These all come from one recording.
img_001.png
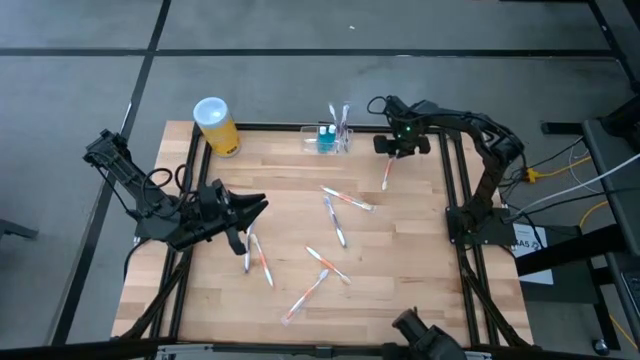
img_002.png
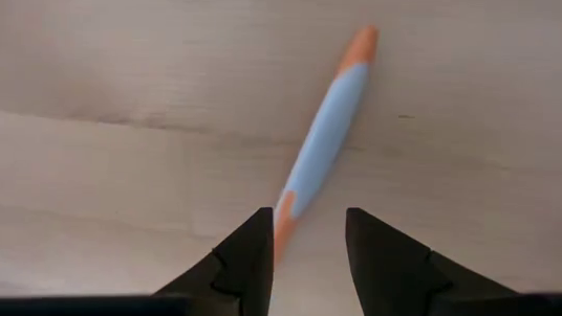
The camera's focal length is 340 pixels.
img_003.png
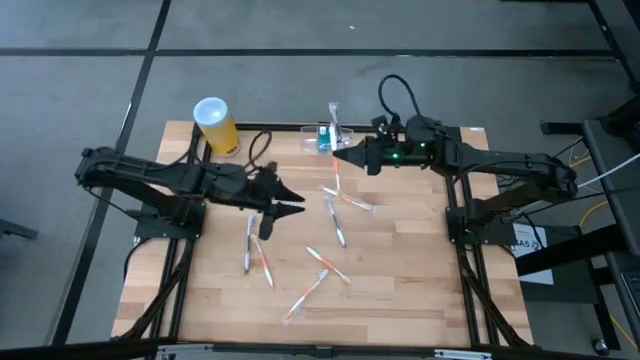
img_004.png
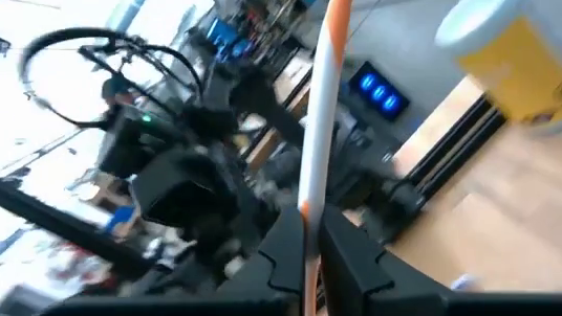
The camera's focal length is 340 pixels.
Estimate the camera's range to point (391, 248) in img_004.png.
Approx. 24.3 in.
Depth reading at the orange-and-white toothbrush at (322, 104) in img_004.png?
Approx. 3.6 in.
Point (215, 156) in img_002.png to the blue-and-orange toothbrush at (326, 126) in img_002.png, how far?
Approx. 1.8 in.
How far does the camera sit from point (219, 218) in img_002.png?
Approx. 5.7 in.
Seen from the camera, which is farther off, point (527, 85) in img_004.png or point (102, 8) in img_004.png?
Point (102, 8) in img_004.png.
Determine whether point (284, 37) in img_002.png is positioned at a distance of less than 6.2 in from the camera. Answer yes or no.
Yes.
